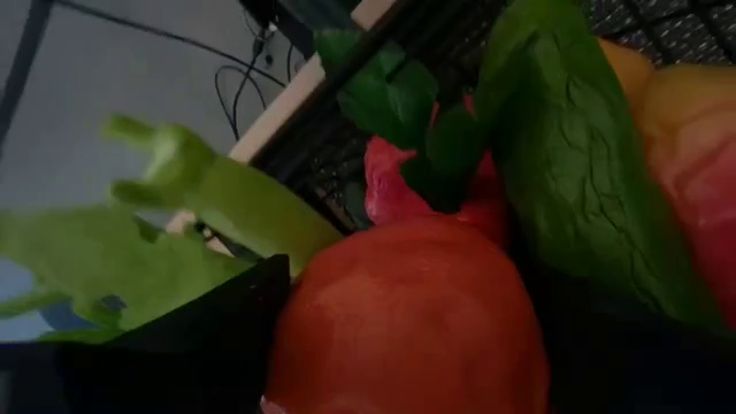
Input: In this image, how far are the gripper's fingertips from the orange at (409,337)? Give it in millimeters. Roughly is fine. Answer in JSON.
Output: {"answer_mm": 40}
